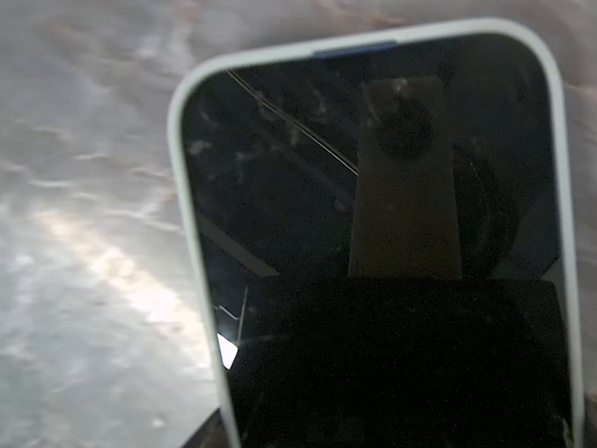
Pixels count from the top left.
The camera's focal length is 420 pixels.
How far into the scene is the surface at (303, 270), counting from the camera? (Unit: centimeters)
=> 9.0 cm
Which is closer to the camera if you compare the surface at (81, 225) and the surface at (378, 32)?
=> The surface at (378, 32)
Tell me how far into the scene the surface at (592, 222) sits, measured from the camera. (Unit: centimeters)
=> 8.1 cm
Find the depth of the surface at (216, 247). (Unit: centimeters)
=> 9.5 cm
